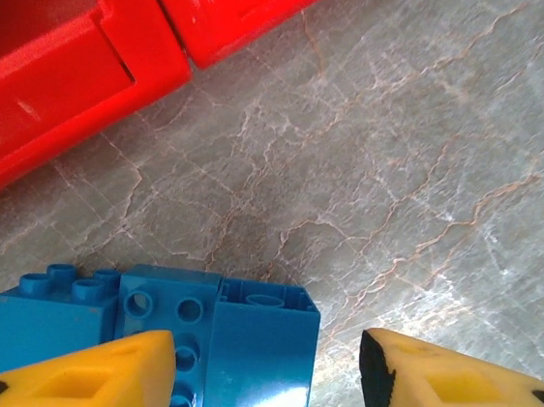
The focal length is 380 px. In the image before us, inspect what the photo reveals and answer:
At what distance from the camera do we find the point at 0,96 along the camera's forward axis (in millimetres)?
92

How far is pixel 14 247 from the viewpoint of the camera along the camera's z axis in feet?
0.45

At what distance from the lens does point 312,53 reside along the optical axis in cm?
14.1

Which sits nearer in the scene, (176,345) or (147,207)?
(176,345)

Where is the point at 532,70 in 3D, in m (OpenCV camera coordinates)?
(0.099, -0.051, 0.148)

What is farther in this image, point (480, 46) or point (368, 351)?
point (480, 46)

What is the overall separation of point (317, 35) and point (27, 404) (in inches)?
5.41

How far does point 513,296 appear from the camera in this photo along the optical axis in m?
0.15

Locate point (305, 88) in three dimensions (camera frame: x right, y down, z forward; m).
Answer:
(0.012, -0.042, 0.142)

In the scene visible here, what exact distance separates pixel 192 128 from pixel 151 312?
0.07 meters

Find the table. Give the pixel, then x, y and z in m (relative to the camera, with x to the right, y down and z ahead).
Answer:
(408, 169), at (0.051, -0.013, 0.145)

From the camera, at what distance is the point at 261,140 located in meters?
0.14

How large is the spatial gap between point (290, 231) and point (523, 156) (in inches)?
3.69

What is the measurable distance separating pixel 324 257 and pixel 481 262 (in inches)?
2.40

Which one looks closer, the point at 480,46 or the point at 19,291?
the point at 19,291

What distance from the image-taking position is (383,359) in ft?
0.25

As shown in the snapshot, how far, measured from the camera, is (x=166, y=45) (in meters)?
0.10

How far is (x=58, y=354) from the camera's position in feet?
0.35
